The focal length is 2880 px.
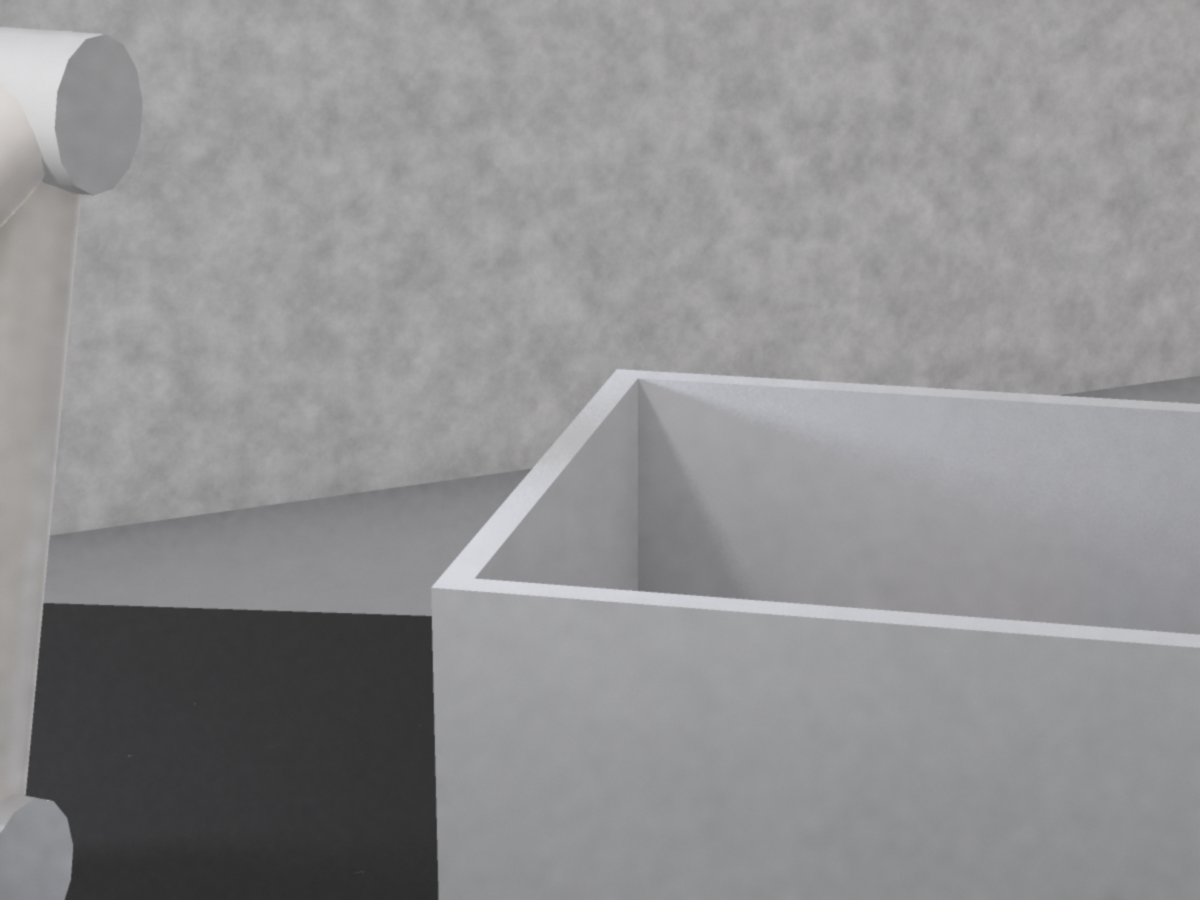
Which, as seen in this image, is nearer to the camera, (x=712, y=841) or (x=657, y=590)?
(x=712, y=841)

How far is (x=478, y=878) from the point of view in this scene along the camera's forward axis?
108.3 cm

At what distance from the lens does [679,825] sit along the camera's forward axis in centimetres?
105.7

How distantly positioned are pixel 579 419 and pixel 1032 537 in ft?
0.701

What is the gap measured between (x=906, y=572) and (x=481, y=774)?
0.312 m

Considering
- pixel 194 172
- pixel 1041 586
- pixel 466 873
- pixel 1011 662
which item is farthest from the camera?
pixel 194 172

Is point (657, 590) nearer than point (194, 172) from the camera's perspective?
Yes

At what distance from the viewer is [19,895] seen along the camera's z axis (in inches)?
41.41

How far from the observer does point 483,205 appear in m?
4.787

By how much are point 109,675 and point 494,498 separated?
10.641 feet

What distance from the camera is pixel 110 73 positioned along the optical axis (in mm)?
1045

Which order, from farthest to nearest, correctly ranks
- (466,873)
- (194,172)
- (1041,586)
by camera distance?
(194,172)
(1041,586)
(466,873)

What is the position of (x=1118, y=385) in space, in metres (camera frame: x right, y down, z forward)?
(0.975, -0.121, 5.420)

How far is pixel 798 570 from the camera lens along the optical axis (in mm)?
1325

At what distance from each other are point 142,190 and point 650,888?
3.597 m

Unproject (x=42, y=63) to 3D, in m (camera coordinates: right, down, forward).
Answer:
(-0.198, -0.137, 1.022)

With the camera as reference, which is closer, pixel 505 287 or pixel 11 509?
pixel 11 509

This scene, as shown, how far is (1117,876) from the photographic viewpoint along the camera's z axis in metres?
1.023

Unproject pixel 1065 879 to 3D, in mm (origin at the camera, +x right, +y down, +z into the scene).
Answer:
(166, 153, 1028)

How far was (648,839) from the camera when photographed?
1.061m

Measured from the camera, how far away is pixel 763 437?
131.0cm

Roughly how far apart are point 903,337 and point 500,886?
4.171 metres

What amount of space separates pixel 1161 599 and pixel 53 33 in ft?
1.826
